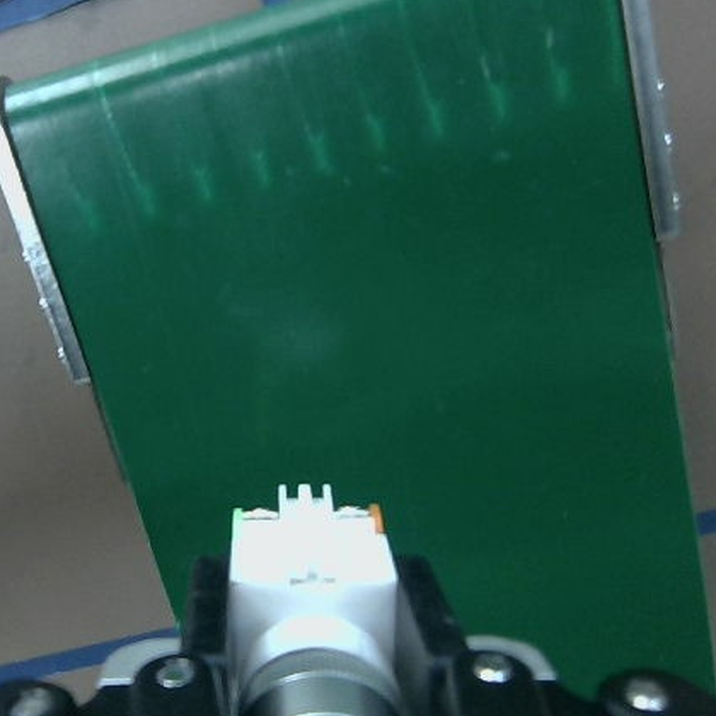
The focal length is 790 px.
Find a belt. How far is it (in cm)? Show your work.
Location: (379, 285)
Endpoints: (115, 453), (666, 296)
Size in pixels = sqrt((666 - 115)^2 + (453 - 296)^2) = 573 px
True size: about 15.1 cm
Distance from the camera = focal length * true size / size in pixels = 790 * 15.1 / 573 = 20.8 cm
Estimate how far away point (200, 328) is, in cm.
21.0
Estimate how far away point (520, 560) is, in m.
0.221
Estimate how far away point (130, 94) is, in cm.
19.5
